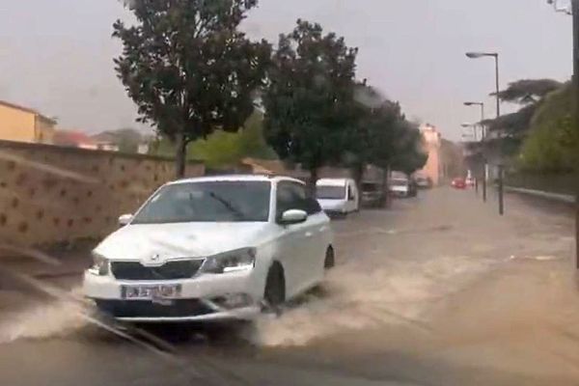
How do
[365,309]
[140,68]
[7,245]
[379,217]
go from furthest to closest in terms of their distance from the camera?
[379,217] → [140,68] → [7,245] → [365,309]

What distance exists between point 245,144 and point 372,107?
5335 millimetres

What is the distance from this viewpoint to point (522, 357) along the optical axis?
8.99 metres

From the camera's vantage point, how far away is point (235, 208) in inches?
436

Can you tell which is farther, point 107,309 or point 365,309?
point 365,309

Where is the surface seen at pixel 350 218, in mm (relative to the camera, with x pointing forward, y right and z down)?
(35781, 1915, 799)

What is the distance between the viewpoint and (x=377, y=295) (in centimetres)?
1320

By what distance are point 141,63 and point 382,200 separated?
86.9ft

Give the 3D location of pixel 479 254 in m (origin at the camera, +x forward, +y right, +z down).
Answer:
(19.81, 3.28, 1.06)

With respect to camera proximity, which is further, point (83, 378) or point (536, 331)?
point (536, 331)

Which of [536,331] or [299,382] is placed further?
[536,331]

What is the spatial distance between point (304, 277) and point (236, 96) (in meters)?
11.3

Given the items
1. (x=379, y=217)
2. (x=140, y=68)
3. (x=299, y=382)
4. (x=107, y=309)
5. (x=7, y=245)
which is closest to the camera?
(x=299, y=382)

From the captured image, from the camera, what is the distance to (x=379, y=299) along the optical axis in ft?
42.2

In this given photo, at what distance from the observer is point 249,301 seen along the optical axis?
31.8ft

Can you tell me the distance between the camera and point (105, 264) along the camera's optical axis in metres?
9.79

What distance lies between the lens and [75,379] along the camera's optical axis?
8.06 m

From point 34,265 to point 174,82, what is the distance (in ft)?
20.4

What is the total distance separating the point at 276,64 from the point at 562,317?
18715 mm

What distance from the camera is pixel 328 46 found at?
3903 centimetres

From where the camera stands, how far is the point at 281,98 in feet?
120

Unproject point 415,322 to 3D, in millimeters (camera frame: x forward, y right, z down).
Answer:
(11023, 1212, 1250)

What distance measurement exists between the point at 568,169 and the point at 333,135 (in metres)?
11.5
